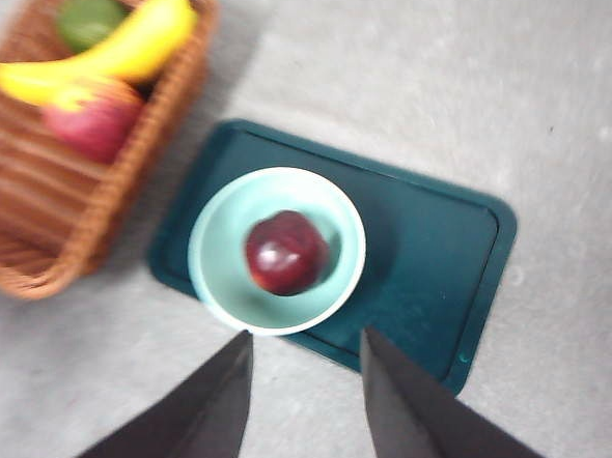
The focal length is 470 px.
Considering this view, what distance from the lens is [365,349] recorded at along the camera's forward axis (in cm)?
11.0

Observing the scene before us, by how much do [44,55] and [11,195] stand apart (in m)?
0.134

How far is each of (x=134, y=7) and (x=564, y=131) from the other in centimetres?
38.7

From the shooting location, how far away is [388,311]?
13.69 inches

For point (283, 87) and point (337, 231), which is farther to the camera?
point (283, 87)

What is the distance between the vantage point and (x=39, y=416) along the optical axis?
1.201 feet

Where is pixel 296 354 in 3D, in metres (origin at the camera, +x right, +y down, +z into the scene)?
(-0.007, 0.095, 0.352)

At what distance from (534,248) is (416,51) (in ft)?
0.668

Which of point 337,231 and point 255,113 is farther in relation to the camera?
point 255,113

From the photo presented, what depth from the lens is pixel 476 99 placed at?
39.9 centimetres

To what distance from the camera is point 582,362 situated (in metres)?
0.317

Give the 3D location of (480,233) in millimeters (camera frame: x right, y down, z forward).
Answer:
(132, 4, 355)

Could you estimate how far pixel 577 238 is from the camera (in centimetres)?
34.6

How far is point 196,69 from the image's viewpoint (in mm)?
417

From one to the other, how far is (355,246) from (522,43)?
0.248 m

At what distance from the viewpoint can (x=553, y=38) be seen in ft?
1.333

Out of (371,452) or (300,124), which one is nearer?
(371,452)

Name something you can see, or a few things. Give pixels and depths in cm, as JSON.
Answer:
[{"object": "bowl", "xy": [214, 275], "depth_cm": 33.4}]
